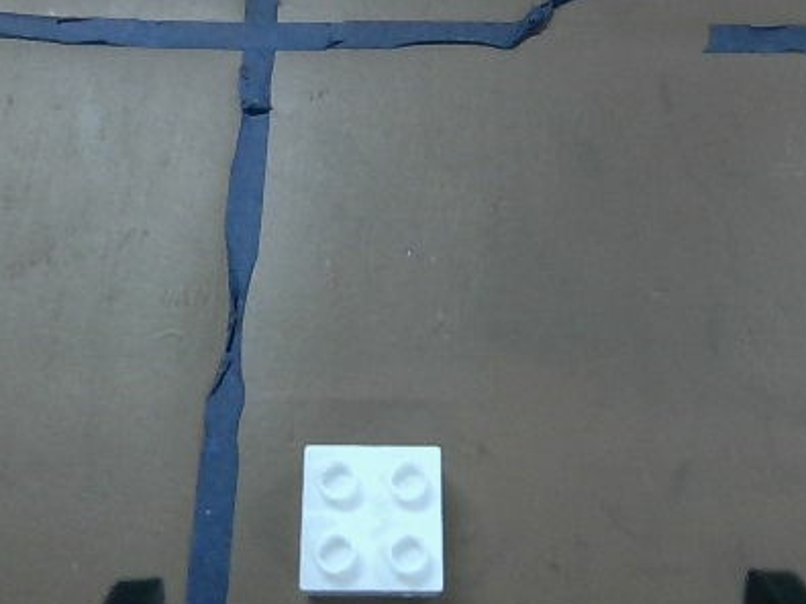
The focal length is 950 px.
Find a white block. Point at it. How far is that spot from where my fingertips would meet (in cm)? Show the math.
Where the fingertips would meet: at (449, 598), depth: about 16.0 cm
White block: at (372, 500), depth: about 21.4 cm
Ahead = object depth - fingertip depth = 21.4 - 16.0 = 5.4 cm
Right of the fingertips: about -1.3 cm
Down from the fingertips: about -0.3 cm
Straight-line distance = sqrt(ahead^2 + right^2 + down^2) = sqrt(5.4^2 + (-1.3)^2 + (-0.3)^2) = 5.6 cm
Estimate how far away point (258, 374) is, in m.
0.247
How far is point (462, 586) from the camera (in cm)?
22.5
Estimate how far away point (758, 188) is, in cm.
26.3
